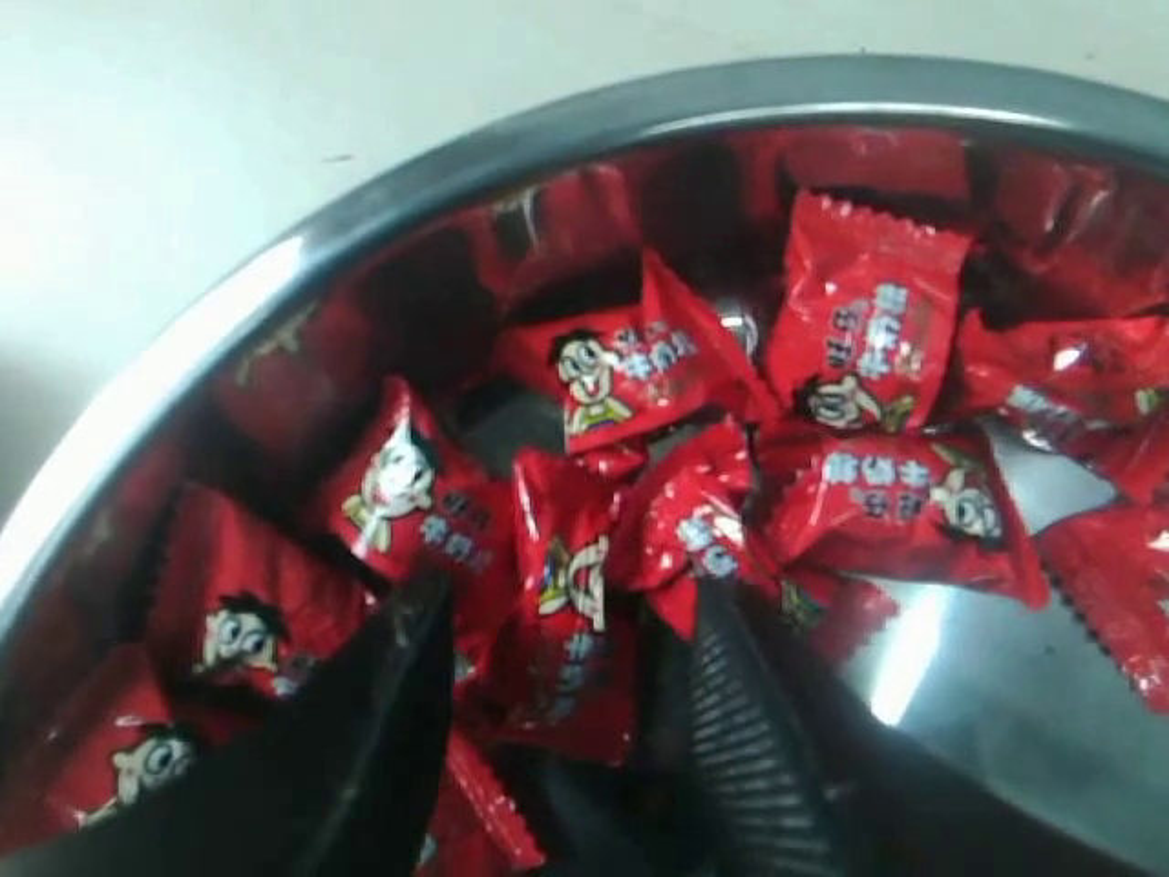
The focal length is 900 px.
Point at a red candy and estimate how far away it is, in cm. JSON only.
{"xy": [859, 348], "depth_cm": 12.5}
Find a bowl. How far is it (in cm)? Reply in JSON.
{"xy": [464, 242], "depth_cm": 11.8}
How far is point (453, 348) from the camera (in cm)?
13.4
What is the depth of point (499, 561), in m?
0.129
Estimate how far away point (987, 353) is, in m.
0.122
